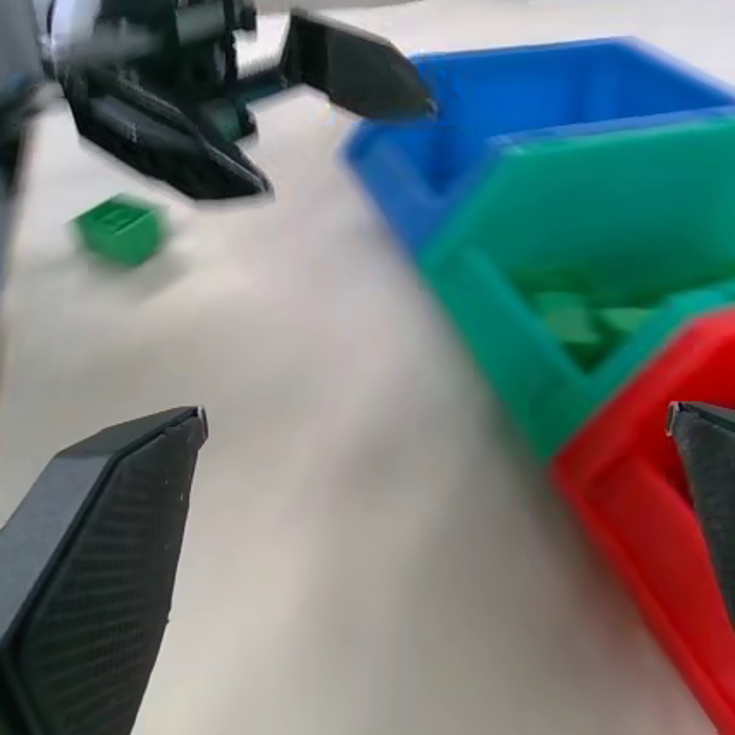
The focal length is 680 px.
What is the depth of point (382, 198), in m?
0.345
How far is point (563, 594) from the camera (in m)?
0.214
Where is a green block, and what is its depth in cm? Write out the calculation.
Position in the image: (123, 229)
Edges: (87, 251), (163, 211)
Apparent span = √((163 − 87)² + (251 − 211)²) = 86 px
Actual span ≈ 4.4 cm
Distance from the camera = focal length × actual span / apparent span = 680 × 4.4 / 86 = 34.8 cm
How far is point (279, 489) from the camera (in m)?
0.247
